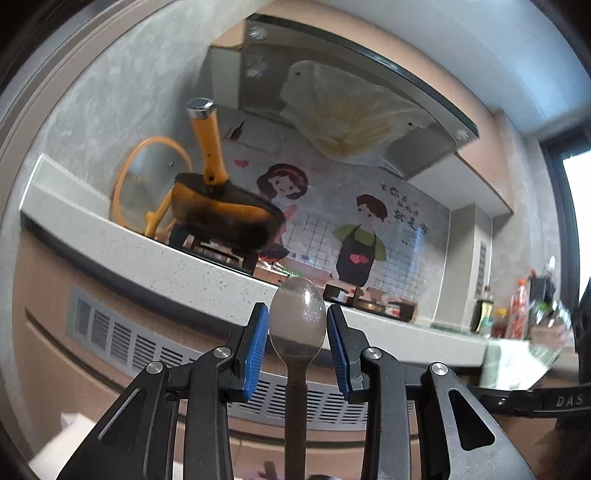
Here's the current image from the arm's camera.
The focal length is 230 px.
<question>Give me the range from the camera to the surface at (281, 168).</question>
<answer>0.885 m</answer>
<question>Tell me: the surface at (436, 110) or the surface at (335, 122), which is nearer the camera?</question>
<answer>The surface at (436, 110)</answer>
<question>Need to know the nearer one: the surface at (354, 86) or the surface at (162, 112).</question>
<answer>The surface at (162, 112)</answer>
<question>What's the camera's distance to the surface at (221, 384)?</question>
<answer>0.066 m</answer>
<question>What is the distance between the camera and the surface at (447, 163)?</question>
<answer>0.773 m</answer>
